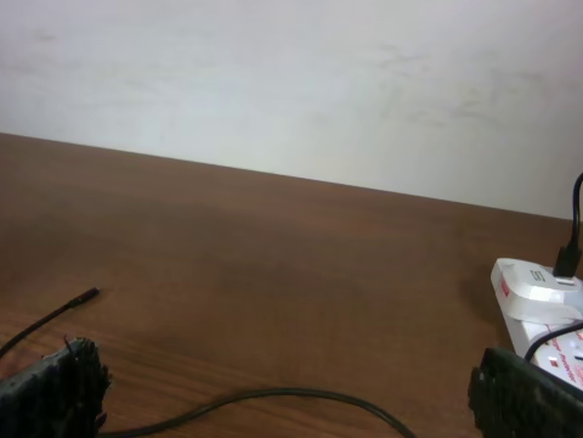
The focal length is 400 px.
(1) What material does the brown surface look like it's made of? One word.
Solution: Wood
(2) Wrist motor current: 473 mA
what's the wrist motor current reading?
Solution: 473 mA
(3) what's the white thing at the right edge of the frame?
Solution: power strip with a plug in it
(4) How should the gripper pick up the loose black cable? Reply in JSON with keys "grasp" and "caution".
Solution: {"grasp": "pinch it lightly near its free end", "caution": "lift slowly and don't yank or kink it"}
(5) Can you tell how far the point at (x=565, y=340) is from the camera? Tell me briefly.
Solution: Maybe 31.7 centimeters.
